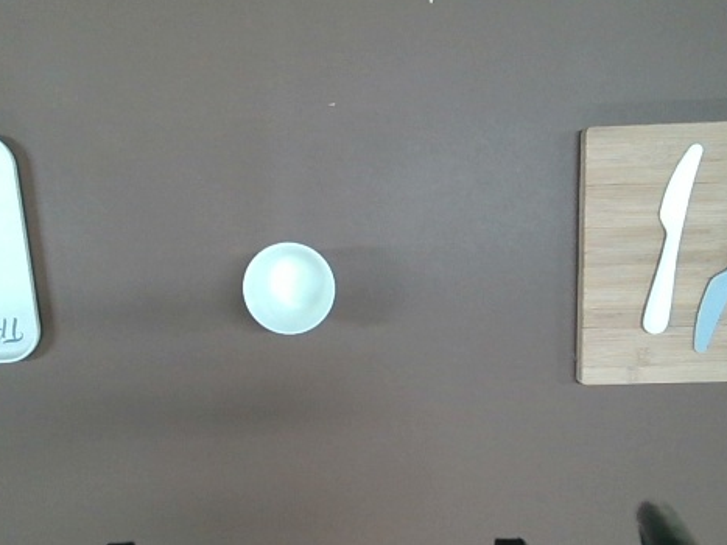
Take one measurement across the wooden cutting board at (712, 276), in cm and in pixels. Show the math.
Actual size: about 23.7 cm
Opposite edges: (712, 122), (712, 380)
Size in the image = 380 - 122 = 258 px
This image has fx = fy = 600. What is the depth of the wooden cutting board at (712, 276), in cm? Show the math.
Depth = focal length * actual size / size in the image = 600 * 23.7 / 258 = 55.1 cm
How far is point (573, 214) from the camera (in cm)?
56.0
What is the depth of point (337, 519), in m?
0.611
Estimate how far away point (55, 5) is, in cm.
54.9
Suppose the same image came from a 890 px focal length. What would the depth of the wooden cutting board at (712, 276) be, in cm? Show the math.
Depth = focal length * actual size / size in the image = 890 * 23.7 / 258 = 81.8 cm
